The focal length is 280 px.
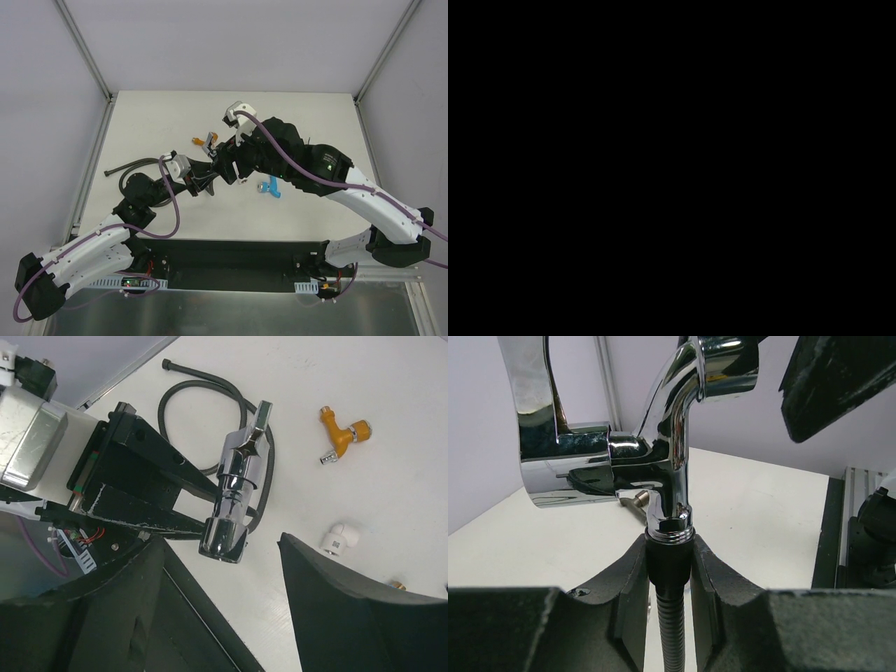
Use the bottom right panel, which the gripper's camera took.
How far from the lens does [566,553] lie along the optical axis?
527 mm

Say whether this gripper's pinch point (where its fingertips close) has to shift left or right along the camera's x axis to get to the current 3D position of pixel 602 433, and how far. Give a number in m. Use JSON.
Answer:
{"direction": "left", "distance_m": 0.021}

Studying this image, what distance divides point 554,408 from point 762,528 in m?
0.520

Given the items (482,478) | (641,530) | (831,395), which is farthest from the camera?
(482,478)

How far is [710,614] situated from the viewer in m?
0.068

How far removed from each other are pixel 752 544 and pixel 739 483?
202 millimetres

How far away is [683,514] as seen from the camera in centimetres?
10.7

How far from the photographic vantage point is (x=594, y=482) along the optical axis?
0.090 meters

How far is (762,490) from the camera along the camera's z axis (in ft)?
2.129

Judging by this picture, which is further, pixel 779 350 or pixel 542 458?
pixel 779 350

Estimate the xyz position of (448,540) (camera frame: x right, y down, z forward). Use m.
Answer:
(-0.473, 0.068, 0.569)

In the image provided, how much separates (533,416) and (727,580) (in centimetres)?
8.0

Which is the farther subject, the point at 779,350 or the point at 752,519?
the point at 779,350

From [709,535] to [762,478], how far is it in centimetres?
24.3

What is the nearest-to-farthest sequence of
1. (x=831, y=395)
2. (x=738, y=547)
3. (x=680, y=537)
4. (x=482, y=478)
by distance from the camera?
(x=831, y=395)
(x=680, y=537)
(x=738, y=547)
(x=482, y=478)

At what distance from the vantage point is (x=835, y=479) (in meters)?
0.675

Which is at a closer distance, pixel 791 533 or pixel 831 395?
pixel 831 395

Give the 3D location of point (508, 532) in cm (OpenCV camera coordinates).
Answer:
(-35.3, 5.2, 58.2)

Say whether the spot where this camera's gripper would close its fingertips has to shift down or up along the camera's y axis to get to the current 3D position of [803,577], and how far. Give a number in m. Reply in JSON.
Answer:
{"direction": "down", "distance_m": 0.101}

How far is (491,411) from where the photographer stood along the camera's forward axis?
59.6cm

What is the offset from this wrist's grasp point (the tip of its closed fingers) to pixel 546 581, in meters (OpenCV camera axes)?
(-0.223, 0.112, 0.332)

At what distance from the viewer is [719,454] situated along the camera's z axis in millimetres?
785

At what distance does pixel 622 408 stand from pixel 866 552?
795mm

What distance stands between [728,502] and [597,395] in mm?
552

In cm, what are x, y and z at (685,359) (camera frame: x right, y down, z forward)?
(0.4, -4.5, 8.3)

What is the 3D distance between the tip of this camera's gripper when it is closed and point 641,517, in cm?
44.0

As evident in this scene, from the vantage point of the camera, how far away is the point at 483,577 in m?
0.494
